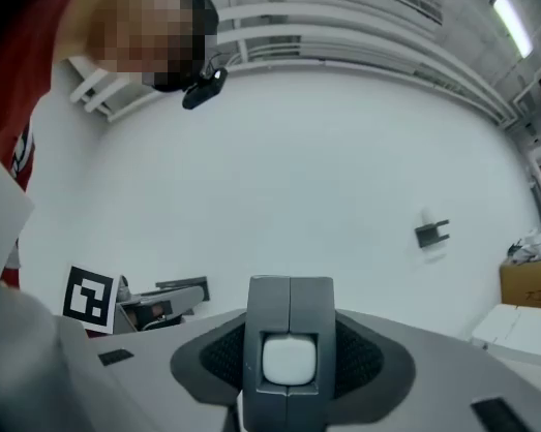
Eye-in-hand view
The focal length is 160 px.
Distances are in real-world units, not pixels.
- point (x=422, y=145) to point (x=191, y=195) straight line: 139.3 centimetres
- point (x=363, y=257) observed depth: 55.0 centimetres
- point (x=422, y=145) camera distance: 70.9 centimetres
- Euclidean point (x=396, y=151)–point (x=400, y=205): 35.0 centimetres
